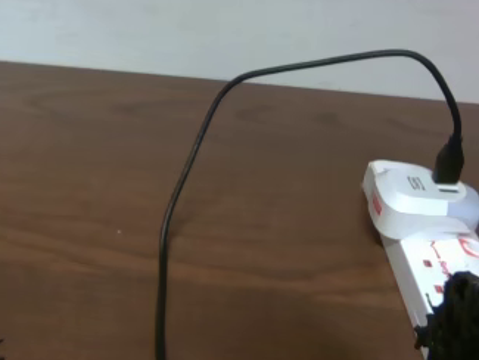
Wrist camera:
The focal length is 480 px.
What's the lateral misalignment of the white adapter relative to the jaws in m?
right by 0.153

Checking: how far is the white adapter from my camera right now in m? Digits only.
0.316

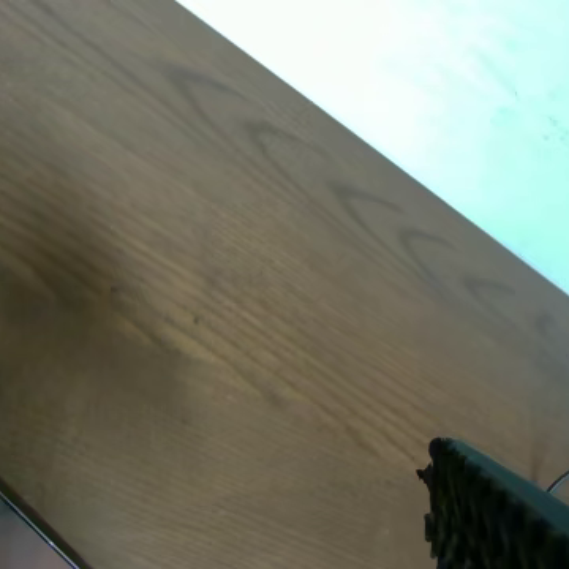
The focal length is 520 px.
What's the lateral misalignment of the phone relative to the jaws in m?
left by 0.101

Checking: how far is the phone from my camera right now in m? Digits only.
0.260

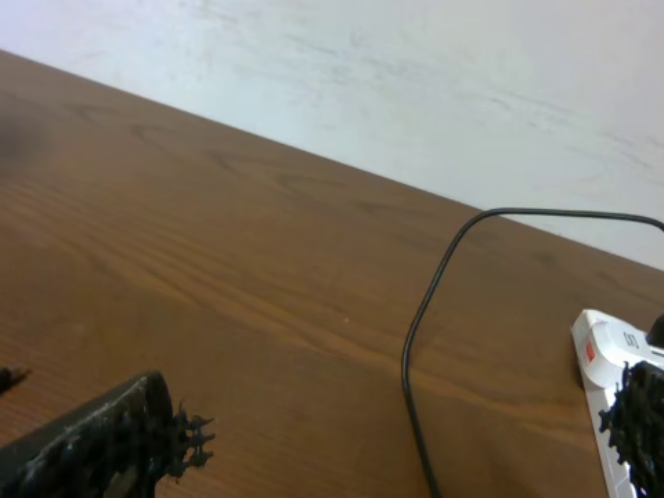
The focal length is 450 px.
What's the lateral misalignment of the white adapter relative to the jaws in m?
right by 0.162

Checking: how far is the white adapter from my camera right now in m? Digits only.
0.326

